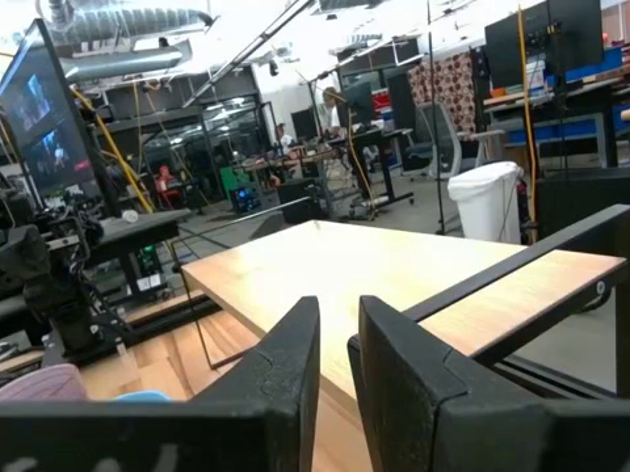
Q1. Out of the spot at x=101, y=57 and the spot at x=481, y=218, which is closer in? Reply in plain English.
A1. The spot at x=481, y=218 is nearer.

Q2. Order the spot at x=307, y=243 and the spot at x=101, y=34 by distance to the camera: which is closest? Reply in plain English.
A2. The spot at x=307, y=243 is the nearer one.

Q3. is the spot at x=281, y=53 nearer to camera compared to the spot at x=82, y=249
Return a boolean.
A3. False

Q4. Where along the depth axis is the spot at x=418, y=346, counting from the camera? Reply in plain English.
A4. It's 0.08 m away.

